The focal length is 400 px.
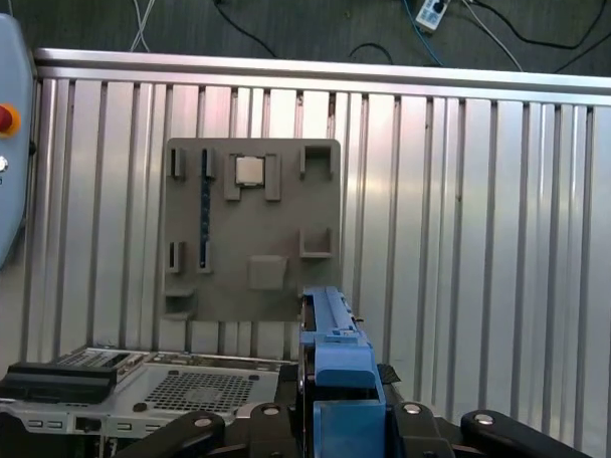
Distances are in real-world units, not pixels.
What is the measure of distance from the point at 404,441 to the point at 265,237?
1.270 ft

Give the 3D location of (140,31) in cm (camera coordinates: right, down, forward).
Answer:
(-56.3, -67.2, 135.0)

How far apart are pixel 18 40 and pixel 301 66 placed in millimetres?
328

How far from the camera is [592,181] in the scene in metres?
0.49

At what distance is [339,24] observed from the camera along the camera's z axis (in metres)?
1.34

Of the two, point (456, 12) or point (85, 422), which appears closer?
point (85, 422)

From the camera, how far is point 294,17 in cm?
134.4

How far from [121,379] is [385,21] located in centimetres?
135.8

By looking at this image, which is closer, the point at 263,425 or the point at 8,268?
the point at 263,425

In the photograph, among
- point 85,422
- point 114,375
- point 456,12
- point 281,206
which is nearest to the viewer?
point 85,422

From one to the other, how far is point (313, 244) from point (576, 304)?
333mm

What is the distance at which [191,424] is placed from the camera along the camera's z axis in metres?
0.10

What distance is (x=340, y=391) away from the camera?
0.12 meters

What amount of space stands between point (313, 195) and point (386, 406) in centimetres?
36.7

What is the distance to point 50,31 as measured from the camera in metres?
1.35

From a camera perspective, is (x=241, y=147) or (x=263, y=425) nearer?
(x=263, y=425)

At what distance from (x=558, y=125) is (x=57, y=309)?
65.8 centimetres

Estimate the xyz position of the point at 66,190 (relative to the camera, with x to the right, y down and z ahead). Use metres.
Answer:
(-0.294, -0.048, 0.489)

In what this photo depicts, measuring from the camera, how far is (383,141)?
48.8 cm

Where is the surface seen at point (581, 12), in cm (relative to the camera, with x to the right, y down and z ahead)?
(95.2, -74.8, 135.8)

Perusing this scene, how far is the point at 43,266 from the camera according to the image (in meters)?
0.48

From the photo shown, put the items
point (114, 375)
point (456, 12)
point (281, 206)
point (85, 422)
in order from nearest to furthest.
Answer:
point (85, 422)
point (114, 375)
point (281, 206)
point (456, 12)

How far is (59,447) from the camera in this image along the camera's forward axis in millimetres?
433
